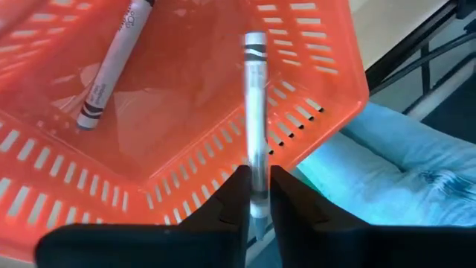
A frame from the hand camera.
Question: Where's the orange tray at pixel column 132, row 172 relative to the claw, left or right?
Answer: Left, judging by the image.

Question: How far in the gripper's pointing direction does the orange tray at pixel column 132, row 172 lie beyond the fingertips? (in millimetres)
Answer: Close to 38 millimetres.

